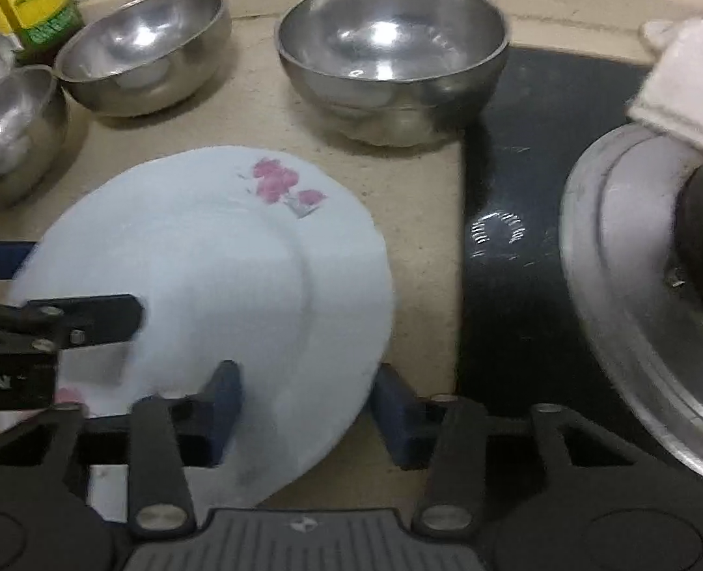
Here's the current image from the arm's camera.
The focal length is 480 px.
Tell me the distance from the viewpoint to the point at [139, 439].
75 mm
Tell me the distance from the viewpoint to the point at [446, 38].
228 mm
Tell me the distance from the viewpoint to the point at [206, 247].
188 mm
Tell me the distance from the viewpoint to the point at [371, 527].
57 mm
